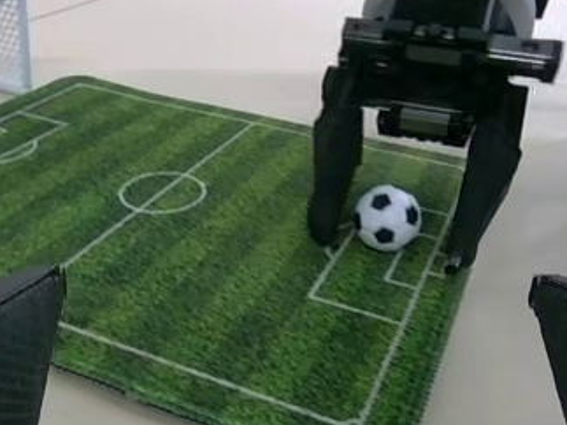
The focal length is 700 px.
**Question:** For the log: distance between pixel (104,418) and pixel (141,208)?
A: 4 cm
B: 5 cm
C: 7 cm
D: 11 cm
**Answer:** D: 11 cm

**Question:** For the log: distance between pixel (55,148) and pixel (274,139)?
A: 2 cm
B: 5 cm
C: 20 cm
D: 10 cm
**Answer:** D: 10 cm

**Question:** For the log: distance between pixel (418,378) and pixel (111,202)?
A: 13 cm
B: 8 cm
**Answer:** A: 13 cm

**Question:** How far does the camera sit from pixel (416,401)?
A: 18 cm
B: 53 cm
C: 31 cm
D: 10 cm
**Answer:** A: 18 cm

